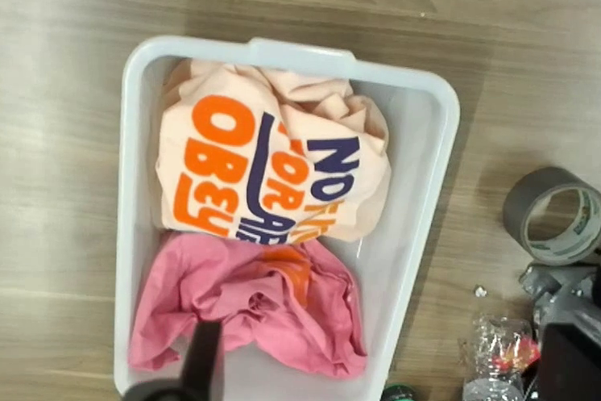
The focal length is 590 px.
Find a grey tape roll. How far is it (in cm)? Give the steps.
Pixel: (557, 251)
Edges: (520, 179), (592, 251)
Size in pixels = sqrt((592 - 520)^2 + (251 - 179)^2) = 102 px
Real size: about 10.0 cm
Distance = focal length * real size / size in pixels = 590 * 10.0 / 102 = 57.8 cm
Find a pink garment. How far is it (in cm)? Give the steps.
Pixel: (279, 291)
Edges: (139, 300), (358, 309)
Size in pixels = sqrt((358 - 139)^2 + (309 - 300)^2) = 219 px
Real size: about 23.3 cm
Distance = focal length * real size / size in pixels = 590 * 23.3 / 219 = 62.8 cm
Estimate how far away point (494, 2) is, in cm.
52.2
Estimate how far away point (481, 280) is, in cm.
65.3
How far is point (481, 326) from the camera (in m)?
0.676
